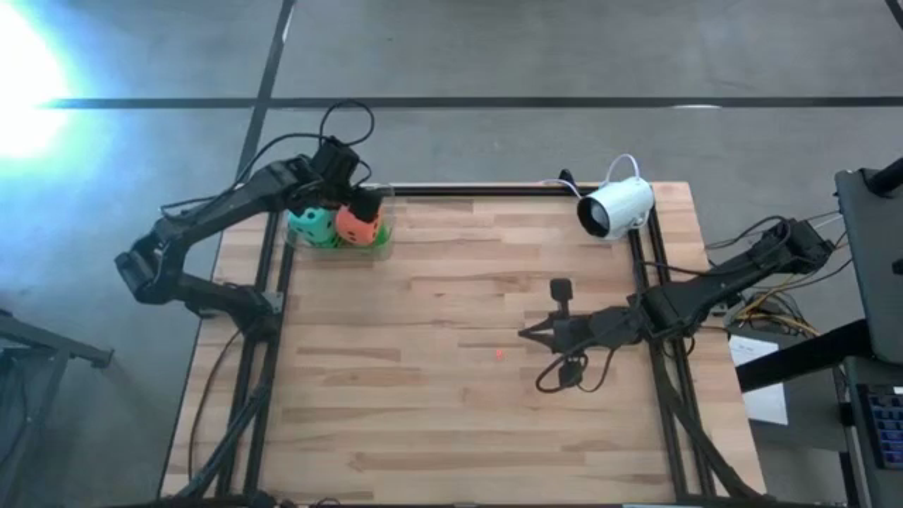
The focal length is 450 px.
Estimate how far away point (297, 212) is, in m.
0.80
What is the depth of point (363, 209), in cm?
90.0
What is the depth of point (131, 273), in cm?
66.9
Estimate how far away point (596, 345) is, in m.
0.74
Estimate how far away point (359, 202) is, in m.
0.90
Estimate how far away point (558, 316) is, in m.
0.78
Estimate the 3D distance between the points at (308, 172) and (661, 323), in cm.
63.1
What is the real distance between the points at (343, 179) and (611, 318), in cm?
55.1
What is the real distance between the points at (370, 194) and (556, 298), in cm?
41.5
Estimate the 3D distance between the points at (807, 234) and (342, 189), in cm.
80.6
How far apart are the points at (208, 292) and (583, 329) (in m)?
0.65
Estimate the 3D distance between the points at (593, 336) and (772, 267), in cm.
28.3
